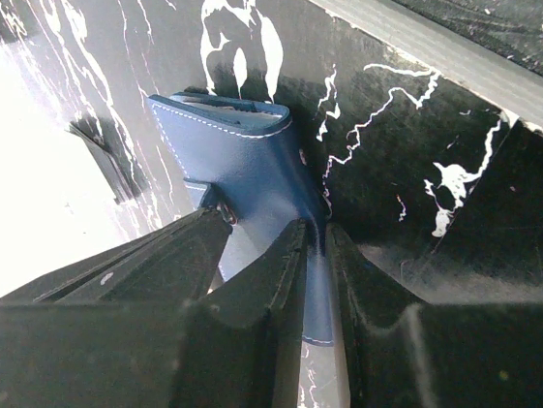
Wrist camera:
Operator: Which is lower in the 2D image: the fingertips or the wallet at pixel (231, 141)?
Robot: the fingertips
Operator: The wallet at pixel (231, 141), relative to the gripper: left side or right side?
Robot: left
